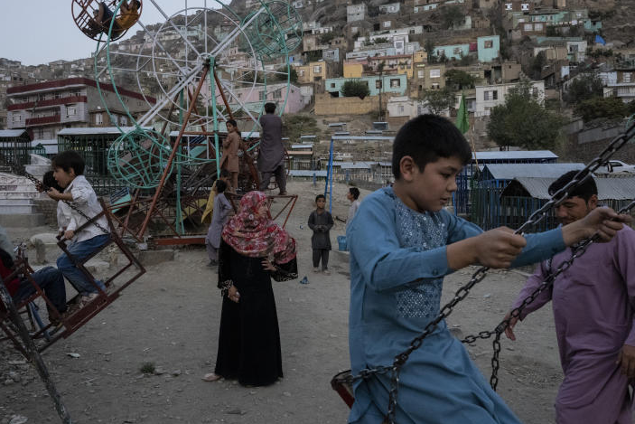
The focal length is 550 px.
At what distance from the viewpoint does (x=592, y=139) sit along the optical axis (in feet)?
118

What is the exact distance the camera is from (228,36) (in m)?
10.6

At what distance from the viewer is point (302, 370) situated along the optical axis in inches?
210

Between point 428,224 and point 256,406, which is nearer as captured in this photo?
point 428,224

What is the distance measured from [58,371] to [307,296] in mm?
3987

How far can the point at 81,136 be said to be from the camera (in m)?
23.6

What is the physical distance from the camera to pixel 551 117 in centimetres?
4168

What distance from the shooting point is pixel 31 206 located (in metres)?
15.2

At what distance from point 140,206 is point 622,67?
61123 mm

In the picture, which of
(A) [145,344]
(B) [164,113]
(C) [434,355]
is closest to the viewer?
(C) [434,355]

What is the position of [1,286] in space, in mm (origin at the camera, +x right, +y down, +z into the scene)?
(-1797, 420, 3079)

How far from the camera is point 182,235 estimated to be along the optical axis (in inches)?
436

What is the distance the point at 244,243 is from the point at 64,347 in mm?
2631

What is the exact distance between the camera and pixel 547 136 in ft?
134

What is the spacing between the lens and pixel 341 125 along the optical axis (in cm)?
5599

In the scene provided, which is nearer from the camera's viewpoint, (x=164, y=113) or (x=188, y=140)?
(x=188, y=140)

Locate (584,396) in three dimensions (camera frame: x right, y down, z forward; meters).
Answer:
(1.26, 0.87, 2.70)

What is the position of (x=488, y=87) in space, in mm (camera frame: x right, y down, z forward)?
(18309, -13431, 59367)

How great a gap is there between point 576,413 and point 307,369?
3.02 metres

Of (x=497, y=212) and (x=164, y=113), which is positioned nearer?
(x=497, y=212)

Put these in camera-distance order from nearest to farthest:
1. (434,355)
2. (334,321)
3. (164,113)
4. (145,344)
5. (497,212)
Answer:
(434,355), (145,344), (334,321), (497,212), (164,113)

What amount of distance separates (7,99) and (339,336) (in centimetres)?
7548

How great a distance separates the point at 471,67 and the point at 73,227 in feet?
260
